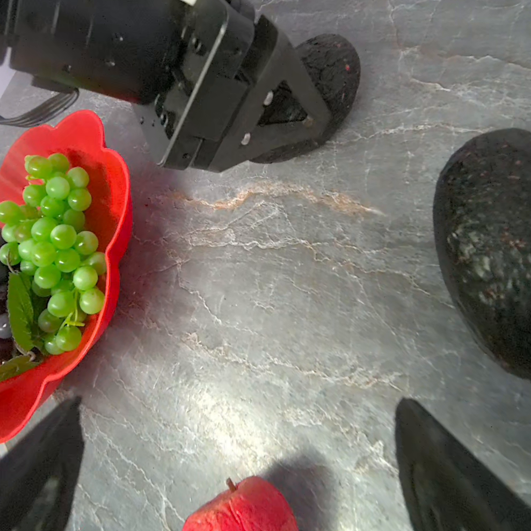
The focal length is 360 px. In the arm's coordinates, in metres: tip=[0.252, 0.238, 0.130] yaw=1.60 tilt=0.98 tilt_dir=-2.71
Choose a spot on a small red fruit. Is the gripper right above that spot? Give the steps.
Small red fruit: pixel (247, 517)
Spot straight below the gripper: (349, 398)
Offset right in the image ~ -0.038 m
Offset up in the image ~ -0.042 m
Image right, in the arm's axes = (cos(yaw), sin(yaw)) = (cos(1.60), sin(1.60)) = (-0.029, 1.000)
Image up, in the arm's axes = (-sin(yaw), cos(yaw)) = (-1.000, -0.029)
Move = offset right * image right + offset up * image up = -0.038 * (-0.029, 1.000) + (-0.042) * (-1.000, -0.029) = (0.043, -0.037) m
Target = tip + move = (0.252, 0.238) + (0.043, -0.037) = (0.295, 0.201) m
Distance to move = sqrt(0.043**2 + (-0.037)**2) = 0.057 m
Lined up (within 0.02 m)? 0.057 >= 0.02, so no
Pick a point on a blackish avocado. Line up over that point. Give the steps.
Blackish avocado: pixel (519, 213)
Spot straight below the gripper: (349, 398)
Offset right in the image ~ 0.083 m
Offset up in the image ~ 0.061 m
Image right, in the arm's axes = (cos(yaw), sin(yaw)) = (cos(1.60), sin(1.60)) = (-0.029, 1.000)
Image up, in the arm's axes = (-sin(yaw), cos(yaw)) = (-1.000, -0.029)
Move = offset right * image right + offset up * image up = 0.083 * (-0.029, 1.000) + 0.061 * (-1.000, -0.029) = (-0.063, 0.081) m
Target = tip + move = (0.252, 0.238) + (-0.063, 0.081) = (0.189, 0.319) m
Distance to move = sqrt((-0.063)**2 + 0.081**2) = 0.103 m
Lined up already (within 0.02 m)? 0.103 >= 0.02, so no
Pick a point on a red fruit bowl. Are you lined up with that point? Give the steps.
Red fruit bowl: pixel (0, 406)
Spot straight below the gripper: (349, 398)
Offset right in the image ~ -0.255 m
Offset up in the image ~ -0.007 m
Image right, in the arm's axes = (cos(yaw), sin(yaw)) = (cos(1.60), sin(1.60)) = (-0.029, 1.000)
Image up, in the arm's axes = (-sin(yaw), cos(yaw)) = (-1.000, -0.029)
Move = offset right * image right + offset up * image up = -0.255 * (-0.029, 1.000) + (-0.007) * (-1.000, -0.029) = (0.014, -0.255) m
Target = tip + move = (0.252, 0.238) + (0.014, -0.255) = (0.266, -0.017) m
Distance to move = sqrt(0.014**2 + (-0.255)**2) = 0.255 m
Lined up (within 0.02 m)? 0.255 >= 0.02, so no
